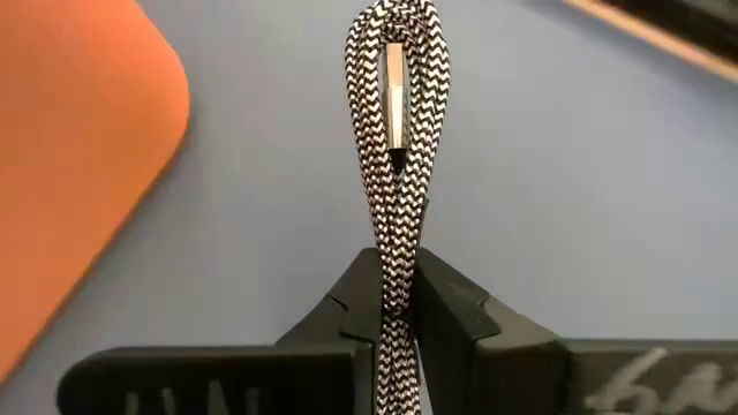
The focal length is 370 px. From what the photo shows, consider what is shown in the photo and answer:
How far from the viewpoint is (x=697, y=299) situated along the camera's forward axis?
14.9cm

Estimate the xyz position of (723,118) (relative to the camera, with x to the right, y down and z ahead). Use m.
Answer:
(0.152, -0.036, 0.157)

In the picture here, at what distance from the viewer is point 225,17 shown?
195mm

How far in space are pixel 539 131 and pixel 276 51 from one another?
0.133 m

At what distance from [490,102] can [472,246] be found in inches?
2.61

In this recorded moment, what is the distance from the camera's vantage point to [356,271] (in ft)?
0.287

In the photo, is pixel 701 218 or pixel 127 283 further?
pixel 127 283

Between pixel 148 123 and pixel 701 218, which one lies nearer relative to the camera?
pixel 701 218

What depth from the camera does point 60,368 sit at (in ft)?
0.586

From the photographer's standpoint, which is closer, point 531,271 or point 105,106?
point 531,271

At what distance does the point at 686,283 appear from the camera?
0.151 m

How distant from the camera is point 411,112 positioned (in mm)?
92

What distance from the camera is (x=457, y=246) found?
0.539ft

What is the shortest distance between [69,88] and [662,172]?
29.2cm

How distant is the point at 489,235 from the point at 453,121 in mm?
54

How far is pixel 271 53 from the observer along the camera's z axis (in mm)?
189

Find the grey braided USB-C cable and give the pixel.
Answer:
(392, 115)

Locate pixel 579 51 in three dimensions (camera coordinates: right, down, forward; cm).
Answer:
(9.7, -7.0, 16.9)
